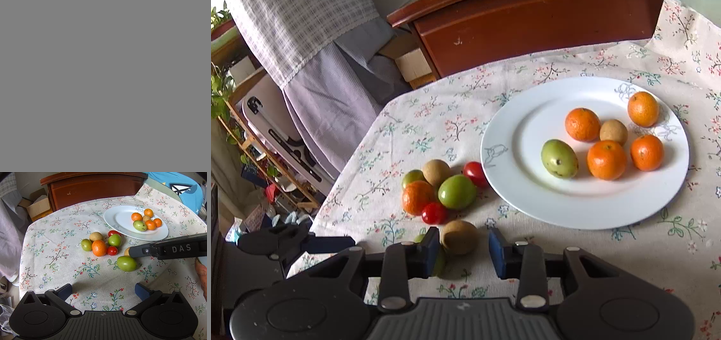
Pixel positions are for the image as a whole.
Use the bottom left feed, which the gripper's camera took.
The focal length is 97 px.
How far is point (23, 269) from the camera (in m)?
0.167
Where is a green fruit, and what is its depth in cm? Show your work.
Location: (127, 263)
Edges: (116, 263), (136, 263)
Size in the image = 136 - 116 = 20 px
Real size ≈ 3.4 cm
Distance = focal length × real size / size in the image = 97 × 3.4 / 20 = 16.5 cm
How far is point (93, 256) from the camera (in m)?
0.192
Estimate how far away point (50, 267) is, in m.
0.176
